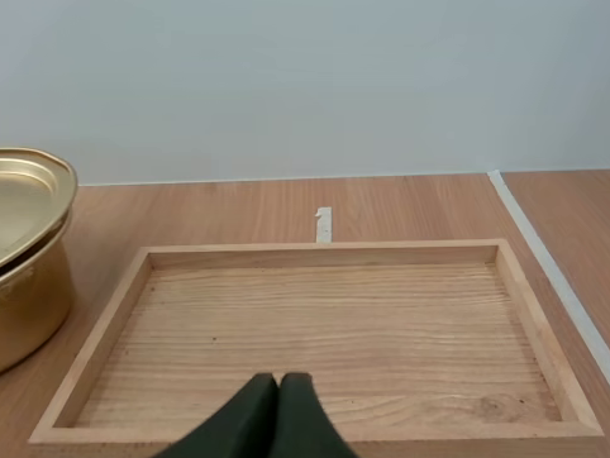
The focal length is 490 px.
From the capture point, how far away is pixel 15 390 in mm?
285

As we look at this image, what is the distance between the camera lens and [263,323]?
0.30 metres

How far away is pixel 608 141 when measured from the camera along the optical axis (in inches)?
17.64

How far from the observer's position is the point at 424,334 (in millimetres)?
285

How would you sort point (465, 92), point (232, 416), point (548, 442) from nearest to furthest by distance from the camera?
point (232, 416) → point (548, 442) → point (465, 92)

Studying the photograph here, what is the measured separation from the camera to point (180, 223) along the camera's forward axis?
0.43 meters

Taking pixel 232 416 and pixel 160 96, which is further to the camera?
pixel 160 96

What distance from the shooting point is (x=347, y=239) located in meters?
0.39

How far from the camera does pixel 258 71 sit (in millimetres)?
435

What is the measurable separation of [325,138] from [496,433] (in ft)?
1.04

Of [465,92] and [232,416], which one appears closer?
[232,416]

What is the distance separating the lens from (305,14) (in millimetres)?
408

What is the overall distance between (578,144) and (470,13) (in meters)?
0.17

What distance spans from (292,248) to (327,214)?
3.53 inches

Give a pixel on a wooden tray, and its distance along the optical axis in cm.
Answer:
(330, 346), 28.4 cm

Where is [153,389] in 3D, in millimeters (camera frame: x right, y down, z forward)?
(-82, 87, 266)

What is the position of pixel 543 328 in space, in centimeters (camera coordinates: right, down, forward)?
(13.2, 5.5, 26.1)

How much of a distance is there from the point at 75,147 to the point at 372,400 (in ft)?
1.25
